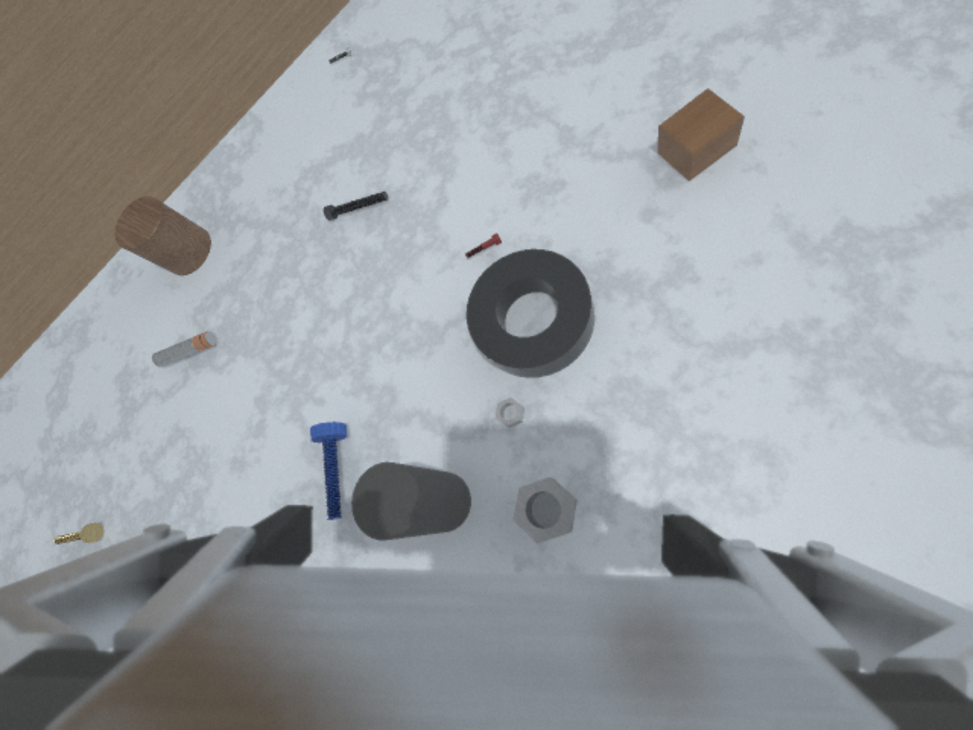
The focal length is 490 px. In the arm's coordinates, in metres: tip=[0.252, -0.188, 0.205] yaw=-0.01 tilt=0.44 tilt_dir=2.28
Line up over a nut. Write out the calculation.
Nut: pixel (526, 510)
Spot straight below the gripper: (560, 520)
Gap right in the image: about -0.014 m
Gap up in the image: about 0.004 m
Image right, in the arm's axes = (cos(yaw), sin(yaw)) = (cos(-0.01), sin(-0.01)) = (1.000, -0.010)
Image up, in the arm's axes = (-sin(yaw), cos(yaw)) = (0.010, 1.000)
Move = gap right * image right + gap up * image up = -0.014 * (1.000, -0.010) + 0.004 * (0.010, 1.000) = (-0.014, 0.004) m
Target = tip + move = (0.252, -0.188) + (-0.014, 0.004) = (0.238, -0.184) m
Distance to move = sqrt((-0.014)^2 + 0.004^2) = 0.015 m
Already lined up (within 0.02 m)? 0.015 < 0.02, so yes
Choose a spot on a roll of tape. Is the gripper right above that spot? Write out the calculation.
Roll of tape: pixel (516, 285)
Spot straight below the gripper: (560, 520)
Gap right in the image: about -0.019 m
Gap up in the image: about 0.117 m
Image right, in the arm's axes = (cos(yaw), sin(yaw)) = (cos(-0.01), sin(-0.01)) = (1.000, -0.010)
Image up, in the arm's axes = (-sin(yaw), cos(yaw)) = (0.010, 1.000)
Move = gap right * image right + gap up * image up = -0.019 * (1.000, -0.010) + 0.117 * (0.010, 1.000) = (-0.018, 0.117) m
Target = tip + move = (0.252, -0.188) + (-0.018, 0.117) = (0.234, -0.071) m
Distance to move = sqrt((-0.018)^2 + 0.117^2) = 0.118 m
Lined up (within 0.02 m)? 0.118 >= 0.02, so no
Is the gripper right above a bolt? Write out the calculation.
Bolt: pixel (332, 464)
Spot straight below the gripper: (560, 520)
Gap right in the image: about -0.120 m
Gap up in the image: about 0.025 m
Image right, in the arm's axes = (cos(yaw), sin(yaw)) = (cos(-0.01), sin(-0.01)) = (1.000, -0.010)
Image up, in the arm's axes = (-sin(yaw), cos(yaw)) = (0.010, 1.000)
Move = gap right * image right + gap up * image up = -0.120 * (1.000, -0.010) + 0.025 * (0.010, 1.000) = (-0.120, 0.026) m
Target = tip + move = (0.252, -0.188) + (-0.120, 0.026) = (0.132, -0.162) m
Distance to move = sqrt((-0.120)^2 + 0.026^2) = 0.123 m
Lined up (within 0.02 m)? 0.123 >= 0.02, so no
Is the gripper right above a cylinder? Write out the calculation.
Cylinder: pixel (409, 501)
Spot straight below the gripper: (560, 520)
Gap right in the image: about -0.049 m
Gap up in the image: about 0.007 m
Image right, in the arm's axes = (cos(yaw), sin(yaw)) = (cos(-0.01), sin(-0.01)) = (1.000, -0.010)
Image up, in the arm's axes = (-sin(yaw), cos(yaw)) = (0.010, 1.000)
Move = gap right * image right + gap up * image up = -0.049 * (1.000, -0.010) + 0.007 * (0.010, 1.000) = (-0.049, 0.007) m
Target = tip + move = (0.252, -0.188) + (-0.049, 0.007) = (0.203, -0.181) m
Distance to move = sqrt((-0.049)^2 + 0.007^2) = 0.049 m
Lined up (within 0.02 m)? 0.049 >= 0.02, so no
